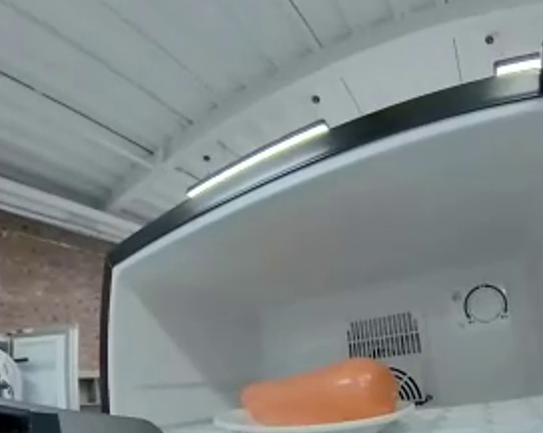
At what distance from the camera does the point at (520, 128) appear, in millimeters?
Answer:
Somewhere near 117mm.
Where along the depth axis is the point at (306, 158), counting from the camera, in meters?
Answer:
0.176m.
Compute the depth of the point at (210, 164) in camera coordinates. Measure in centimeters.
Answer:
It's 273.2cm away.
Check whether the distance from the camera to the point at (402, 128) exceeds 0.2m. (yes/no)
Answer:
No.
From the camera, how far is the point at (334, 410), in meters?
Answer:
Looks like 0.155m.
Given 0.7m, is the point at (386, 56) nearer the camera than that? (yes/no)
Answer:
No.
